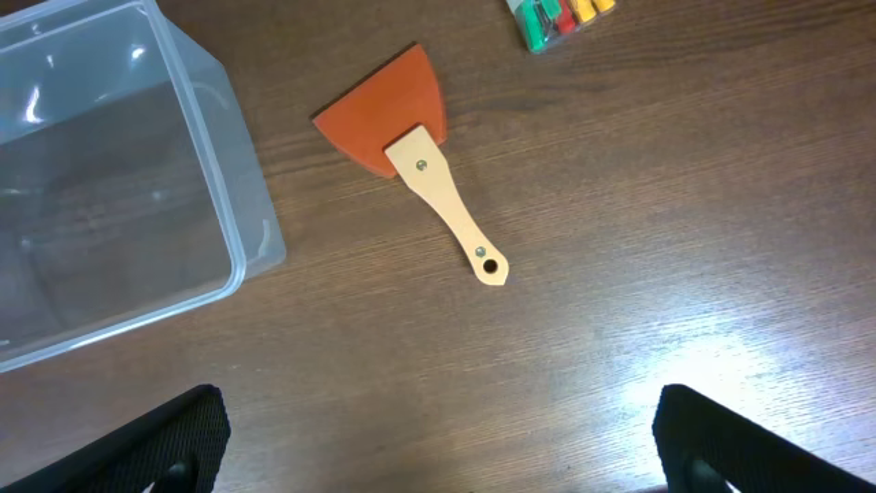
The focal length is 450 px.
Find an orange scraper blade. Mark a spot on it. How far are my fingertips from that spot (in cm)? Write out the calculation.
Where the fingertips would meet: at (433, 408), depth ≈ 9.5 cm
Orange scraper blade: at (393, 103), depth ≈ 32.8 cm
Forward = object depth − fingertip depth = 32.8 − 9.5 = 23.3 cm
Right of the fingertips ≈ -3.0 cm
Down from the fingertips ≈ -14.0 cm
Distance = √(forward² + right² + down²) = √(23.3² + (-3.0)² + (-14.0)²) = 27.3 cm
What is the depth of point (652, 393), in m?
0.34
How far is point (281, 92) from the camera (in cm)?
34.1
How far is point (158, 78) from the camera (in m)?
0.34
